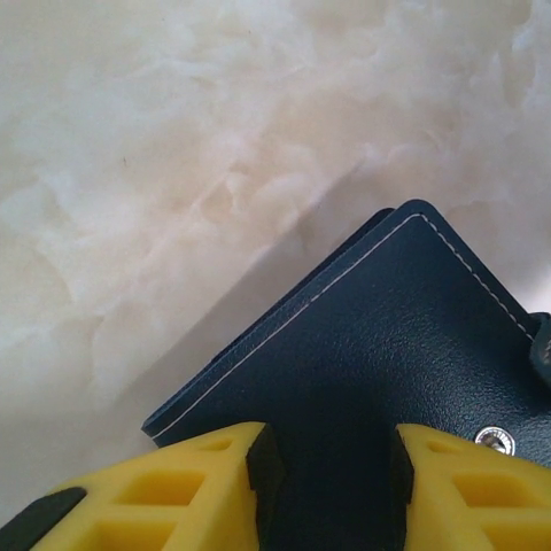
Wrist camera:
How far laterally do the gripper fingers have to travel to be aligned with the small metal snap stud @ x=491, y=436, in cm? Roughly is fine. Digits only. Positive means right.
4
